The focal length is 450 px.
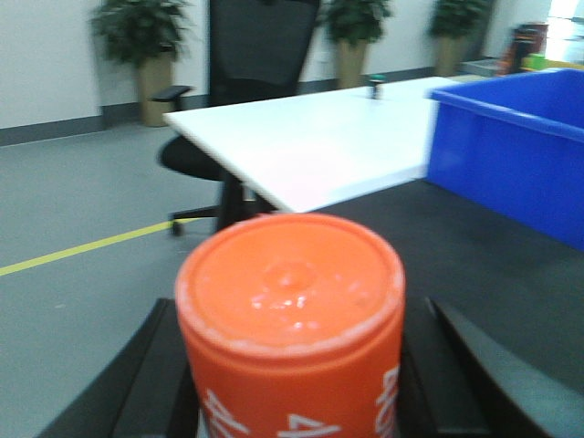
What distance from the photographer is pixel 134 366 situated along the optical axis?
8.7 centimetres

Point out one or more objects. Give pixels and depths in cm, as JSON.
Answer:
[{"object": "small orange white-lettered capacitor can", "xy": [290, 292], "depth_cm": 8.7}, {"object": "big blue plastic bin", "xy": [511, 147], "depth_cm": 70.7}]

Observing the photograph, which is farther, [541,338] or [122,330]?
[122,330]

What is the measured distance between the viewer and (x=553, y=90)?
0.976 metres

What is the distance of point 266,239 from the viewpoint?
99 mm

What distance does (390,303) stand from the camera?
0.268 ft

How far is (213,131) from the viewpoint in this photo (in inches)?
46.18

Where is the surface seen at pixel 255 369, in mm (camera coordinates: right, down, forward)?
(-6, 28, 76)

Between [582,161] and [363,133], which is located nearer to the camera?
[582,161]

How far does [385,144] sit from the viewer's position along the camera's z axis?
3.634 ft

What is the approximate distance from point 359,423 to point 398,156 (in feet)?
3.221

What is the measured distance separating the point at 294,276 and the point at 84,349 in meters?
1.788

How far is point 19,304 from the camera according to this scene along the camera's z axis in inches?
72.34

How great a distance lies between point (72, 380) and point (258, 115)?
108.2 cm

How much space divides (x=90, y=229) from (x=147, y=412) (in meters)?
2.495

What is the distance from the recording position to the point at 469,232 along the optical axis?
0.709m

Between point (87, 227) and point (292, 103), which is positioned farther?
point (87, 227)

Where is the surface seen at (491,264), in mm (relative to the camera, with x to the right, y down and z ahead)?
(281, 87, 636)
